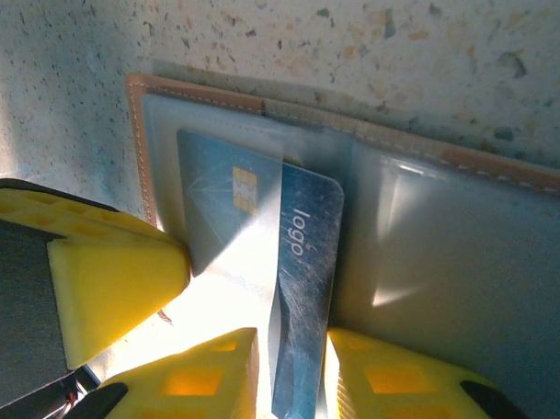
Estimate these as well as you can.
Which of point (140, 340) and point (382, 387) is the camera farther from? Farther: point (140, 340)
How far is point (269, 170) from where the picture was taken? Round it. It's roughly 8 cm from the lens.
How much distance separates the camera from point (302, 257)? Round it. Close to 8 cm.
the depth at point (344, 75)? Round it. Close to 7 cm.
